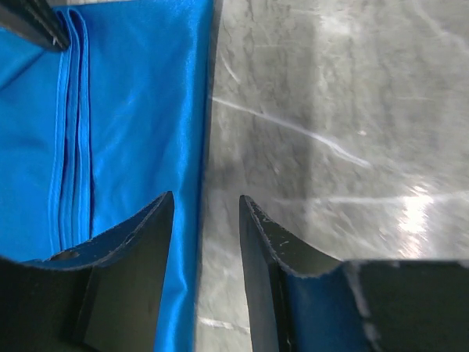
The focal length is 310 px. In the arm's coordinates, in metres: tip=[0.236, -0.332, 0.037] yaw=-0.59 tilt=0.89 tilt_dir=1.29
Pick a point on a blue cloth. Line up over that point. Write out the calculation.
Blue cloth: at (96, 124)
Going straight down, the gripper lands at: (222, 196)
Offset right in the image ≈ -0.083 m
Offset up in the image ≈ 0.041 m
Image right, in the arm's axes = (cos(yaw), sin(yaw)) = (cos(-0.59), sin(-0.59)) = (0.831, -0.556)
Image up, in the arm's axes = (-sin(yaw), cos(yaw)) = (0.556, 0.831)
Move = offset right · image right + offset up · image up = -0.083 · (0.831, -0.556) + 0.041 · (0.556, 0.831) = (-0.046, 0.080) m
New position = tip + move = (0.236, -0.332) + (-0.046, 0.080) = (0.190, -0.252) m
Distance to move = √((-0.046)² + 0.080²) = 0.092 m
Lined up already (within 0.02 m)? 0.092 ≥ 0.02, so no
